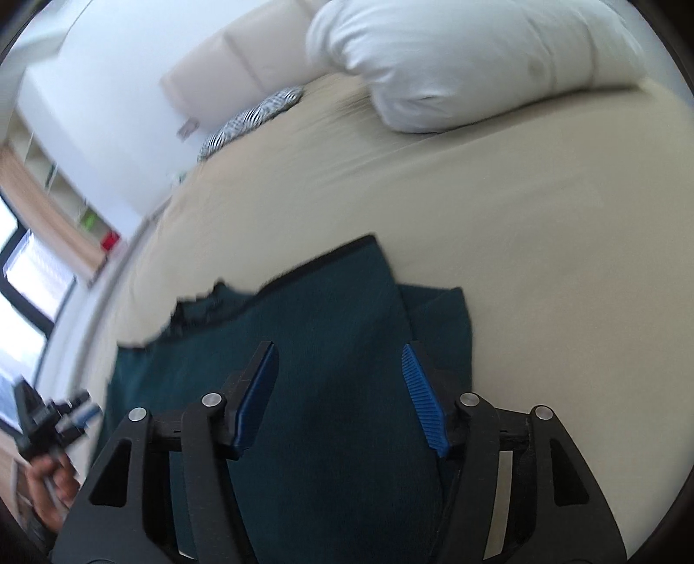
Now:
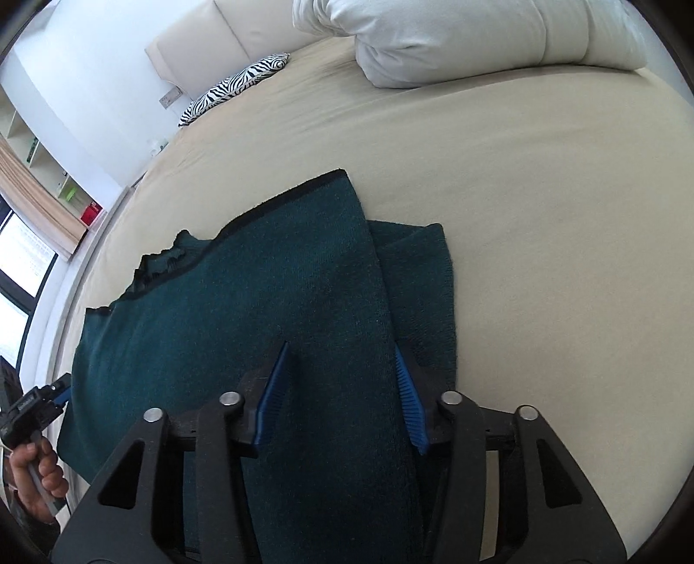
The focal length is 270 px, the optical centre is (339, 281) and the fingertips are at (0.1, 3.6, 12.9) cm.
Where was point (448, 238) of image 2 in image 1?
[467, 300]
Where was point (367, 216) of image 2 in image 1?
[396, 280]
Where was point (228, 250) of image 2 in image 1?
[267, 307]
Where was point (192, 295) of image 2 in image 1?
[234, 345]
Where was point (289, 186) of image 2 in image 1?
[323, 249]
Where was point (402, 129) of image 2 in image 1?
[425, 190]
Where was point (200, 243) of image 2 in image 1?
[237, 296]
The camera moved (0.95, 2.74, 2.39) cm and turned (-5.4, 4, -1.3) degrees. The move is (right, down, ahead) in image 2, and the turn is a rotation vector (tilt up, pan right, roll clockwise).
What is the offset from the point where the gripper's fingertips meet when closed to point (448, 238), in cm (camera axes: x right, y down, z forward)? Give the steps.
In image 1: (467, 300)
Lens distortion: too large to triangulate
Estimated depth ≈ 14.5 cm
Right of the camera ≈ 6.3 cm
Down from the camera ≈ -2.5 cm
From the fingertips = (right, down, depth) - fingertips = (6.3, -2.5, 14.5) - (0.1, 3.6, 12.9) = (6.2, -6.1, 1.6) cm
Would the fingertips close on that exact spot? no
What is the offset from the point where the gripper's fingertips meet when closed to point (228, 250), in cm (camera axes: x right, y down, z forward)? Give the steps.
In image 1: (267, 307)
Lens distortion: too large to triangulate
Estimated depth ≈ 20.6 cm
Right of the camera ≈ -9.1 cm
Down from the camera ≈ -2.5 cm
From the fingertips = (right, down, depth) - fingertips = (-9.1, -2.5, 20.6) - (0.1, 3.6, 12.9) = (-9.2, -6.1, 7.7) cm
Would the fingertips close on that exact spot? no
